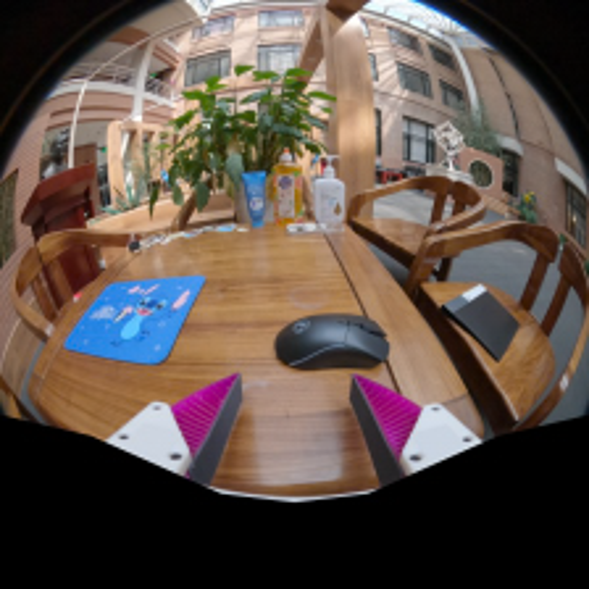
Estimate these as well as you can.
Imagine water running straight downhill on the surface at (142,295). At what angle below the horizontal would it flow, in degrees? 0
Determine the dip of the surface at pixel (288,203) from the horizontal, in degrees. 88
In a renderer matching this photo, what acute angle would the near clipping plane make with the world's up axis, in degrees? 34
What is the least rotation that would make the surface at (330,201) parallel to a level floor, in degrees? 90
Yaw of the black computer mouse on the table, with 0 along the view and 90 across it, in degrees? 87
